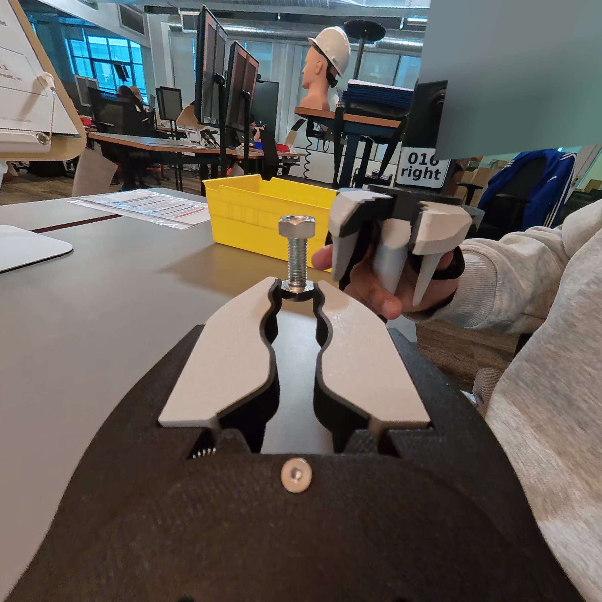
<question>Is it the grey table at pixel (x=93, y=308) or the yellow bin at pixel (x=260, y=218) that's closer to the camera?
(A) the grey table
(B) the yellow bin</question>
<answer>(A)</answer>
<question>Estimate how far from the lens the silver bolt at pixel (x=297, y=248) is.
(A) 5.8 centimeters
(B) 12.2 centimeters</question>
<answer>(B)</answer>
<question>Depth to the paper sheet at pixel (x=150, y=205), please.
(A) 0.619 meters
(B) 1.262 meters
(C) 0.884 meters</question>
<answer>(A)</answer>
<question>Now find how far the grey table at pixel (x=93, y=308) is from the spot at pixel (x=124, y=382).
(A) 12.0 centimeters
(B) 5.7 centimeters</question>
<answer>(A)</answer>
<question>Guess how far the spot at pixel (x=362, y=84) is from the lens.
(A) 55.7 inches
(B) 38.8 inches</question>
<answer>(A)</answer>
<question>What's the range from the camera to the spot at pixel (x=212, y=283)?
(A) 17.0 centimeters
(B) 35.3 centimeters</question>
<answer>(B)</answer>
